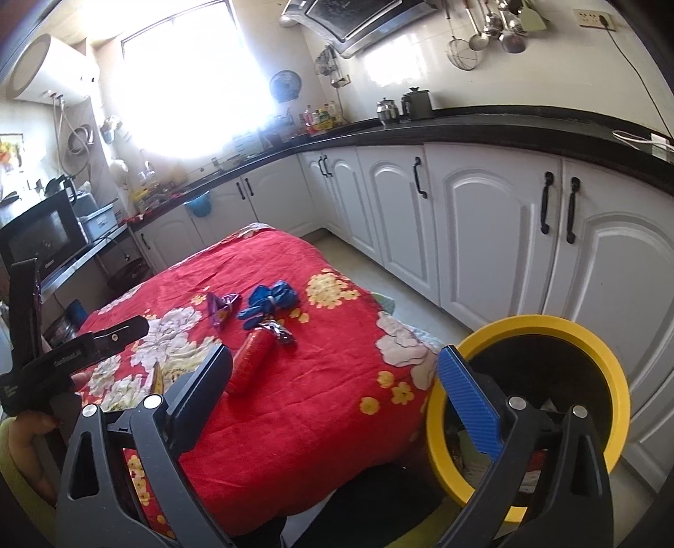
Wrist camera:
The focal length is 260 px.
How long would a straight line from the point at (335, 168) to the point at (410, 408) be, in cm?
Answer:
119.4 cm
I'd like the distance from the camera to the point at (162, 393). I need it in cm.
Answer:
27.0 cm
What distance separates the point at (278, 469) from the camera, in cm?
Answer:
17.9 cm
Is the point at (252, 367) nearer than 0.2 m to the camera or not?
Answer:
No
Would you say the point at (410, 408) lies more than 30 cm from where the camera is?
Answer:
No
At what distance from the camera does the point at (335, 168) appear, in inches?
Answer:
47.7 in
